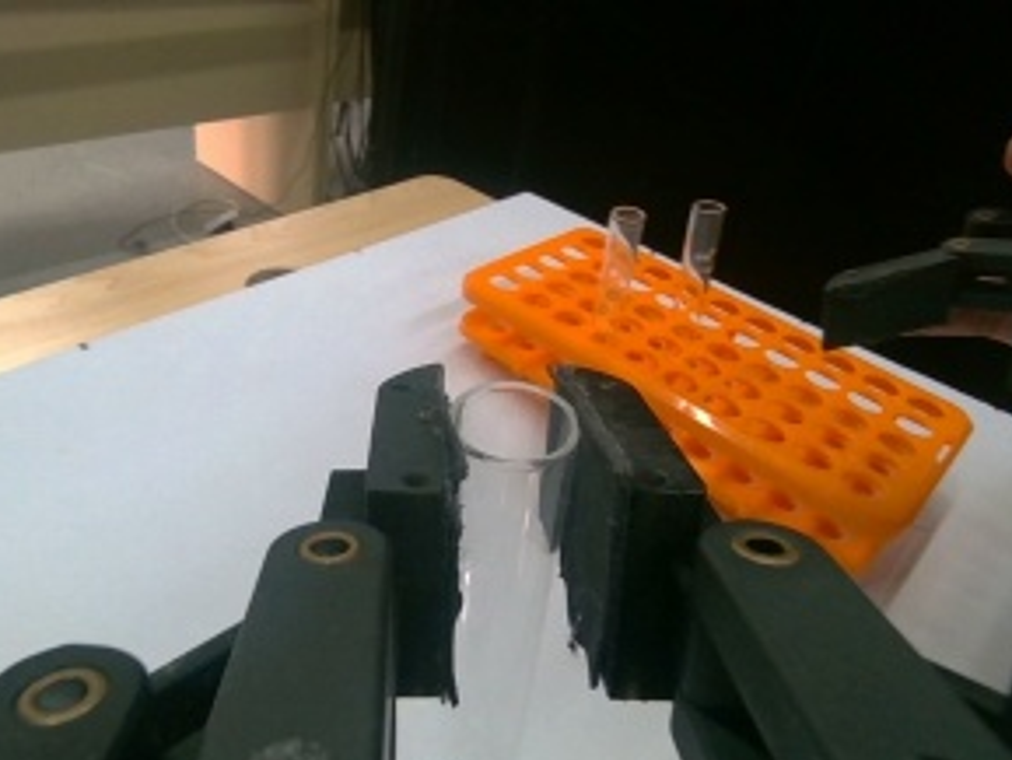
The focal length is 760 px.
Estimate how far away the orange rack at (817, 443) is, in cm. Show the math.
True span ≈ 24.1 cm
Edge pixels: (478, 269), (921, 503)
Apparent span = √((921 − 478)² + (503 − 269)²) = 501 px
Depth = focal length × true span / apparent span = 760 × 24.1 / 501 = 36.6 cm
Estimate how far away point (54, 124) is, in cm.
145.9
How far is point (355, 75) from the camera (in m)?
1.765
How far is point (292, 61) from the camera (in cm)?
172.8
